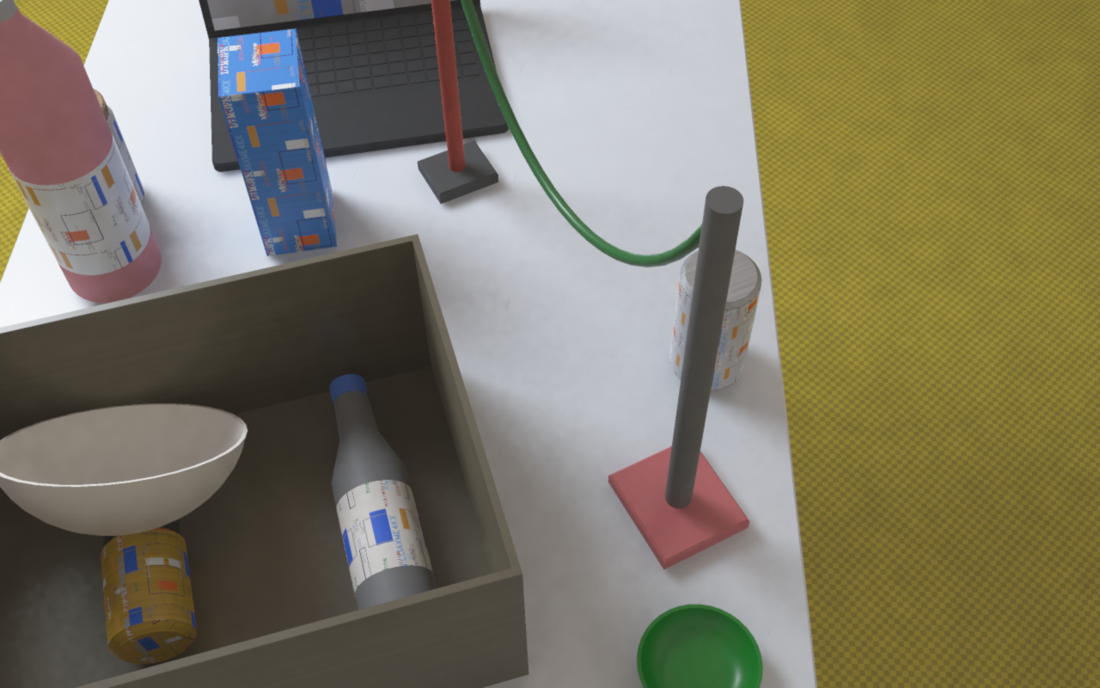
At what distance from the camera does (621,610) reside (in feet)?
3.028

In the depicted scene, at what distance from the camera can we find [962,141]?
2187 millimetres

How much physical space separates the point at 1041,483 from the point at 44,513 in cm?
142.5

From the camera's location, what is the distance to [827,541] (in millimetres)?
1707

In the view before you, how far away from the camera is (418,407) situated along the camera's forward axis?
1.033 m

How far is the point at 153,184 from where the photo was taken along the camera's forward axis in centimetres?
119.9

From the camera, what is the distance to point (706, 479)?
3.195 ft

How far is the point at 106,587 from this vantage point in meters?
0.882

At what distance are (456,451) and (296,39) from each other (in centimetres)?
37.7

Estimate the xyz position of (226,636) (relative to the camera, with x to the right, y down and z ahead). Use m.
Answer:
(-0.246, 0.222, 0.910)

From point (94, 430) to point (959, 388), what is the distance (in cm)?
134.9

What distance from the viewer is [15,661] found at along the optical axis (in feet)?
2.951

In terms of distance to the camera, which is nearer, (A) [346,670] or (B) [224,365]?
(A) [346,670]

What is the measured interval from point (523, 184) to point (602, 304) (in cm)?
17.0

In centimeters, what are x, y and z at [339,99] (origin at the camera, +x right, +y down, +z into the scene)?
(-22.1, -25.6, 125.4)

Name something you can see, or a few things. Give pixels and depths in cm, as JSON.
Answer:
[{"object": "jar", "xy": [148, 595], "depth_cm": 86.4}, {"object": "bottle", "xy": [375, 505], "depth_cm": 90.4}]

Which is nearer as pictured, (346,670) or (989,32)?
(346,670)

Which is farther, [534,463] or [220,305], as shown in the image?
[534,463]
